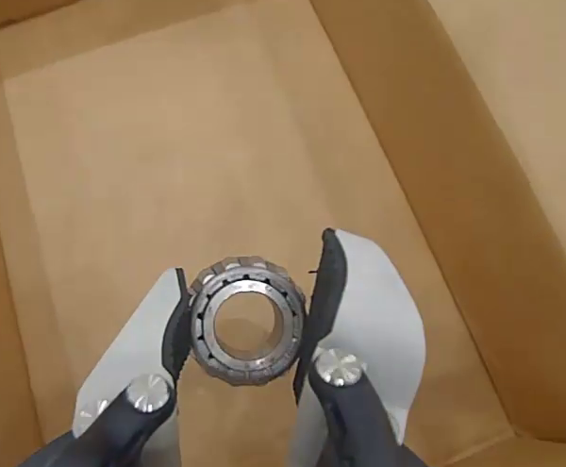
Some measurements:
Compute the norm of the vector from the point at (85, 322) to the point at (113, 429). Use millimeters. A rough figure will do.
=> around 142 millimeters
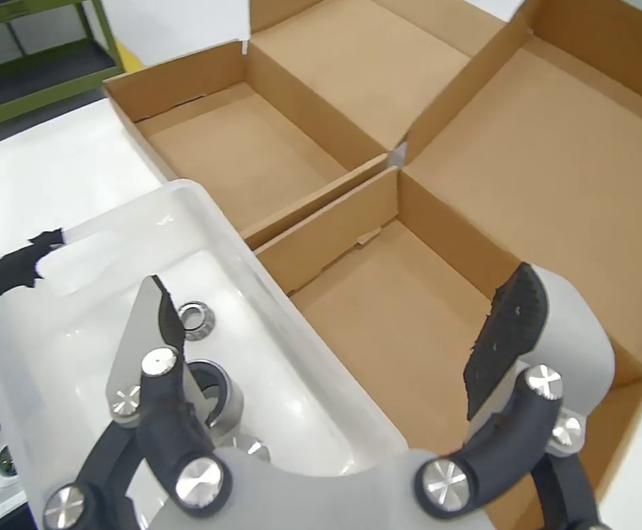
Compute the norm of the vector from the point at (558, 311) to the point at (552, 317). Use millimeters. A rough figure will do.
=> around 3 millimeters
